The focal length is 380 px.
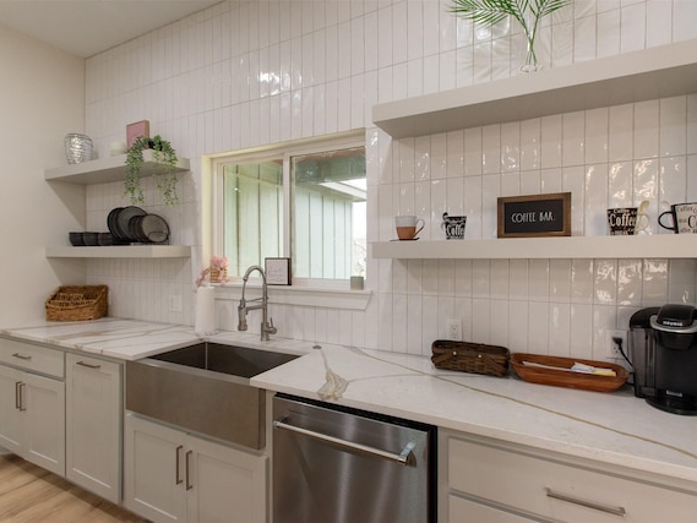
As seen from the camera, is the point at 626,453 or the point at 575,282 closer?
the point at 626,453

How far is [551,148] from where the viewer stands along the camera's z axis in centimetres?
152

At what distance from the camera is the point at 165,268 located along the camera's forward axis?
253 centimetres

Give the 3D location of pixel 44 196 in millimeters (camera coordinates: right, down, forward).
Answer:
(-2209, -472, 2687)

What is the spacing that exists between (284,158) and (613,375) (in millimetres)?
1859

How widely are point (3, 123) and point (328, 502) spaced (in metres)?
3.07

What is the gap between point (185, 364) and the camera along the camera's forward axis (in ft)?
6.59

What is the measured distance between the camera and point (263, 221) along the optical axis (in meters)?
2.40

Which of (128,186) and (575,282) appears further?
(128,186)

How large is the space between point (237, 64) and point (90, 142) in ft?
4.40

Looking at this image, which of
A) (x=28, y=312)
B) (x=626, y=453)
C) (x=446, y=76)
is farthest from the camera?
(x=28, y=312)

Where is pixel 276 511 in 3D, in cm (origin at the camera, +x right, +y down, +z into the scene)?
(-26, 91, 137)

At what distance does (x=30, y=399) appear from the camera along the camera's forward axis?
2151 mm

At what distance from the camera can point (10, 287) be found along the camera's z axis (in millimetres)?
2477

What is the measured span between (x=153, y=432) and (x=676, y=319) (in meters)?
2.00

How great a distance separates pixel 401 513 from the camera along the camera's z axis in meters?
1.15

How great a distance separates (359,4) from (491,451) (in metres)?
2.02

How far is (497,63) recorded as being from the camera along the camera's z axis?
1.62 metres

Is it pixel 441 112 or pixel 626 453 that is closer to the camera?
pixel 626 453

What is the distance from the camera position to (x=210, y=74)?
2.35 m

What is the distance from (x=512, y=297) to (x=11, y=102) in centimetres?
334

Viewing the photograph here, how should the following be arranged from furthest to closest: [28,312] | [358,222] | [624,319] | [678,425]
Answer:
[28,312] → [358,222] → [624,319] → [678,425]

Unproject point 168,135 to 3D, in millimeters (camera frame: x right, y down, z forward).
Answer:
(-1214, -850, 2511)
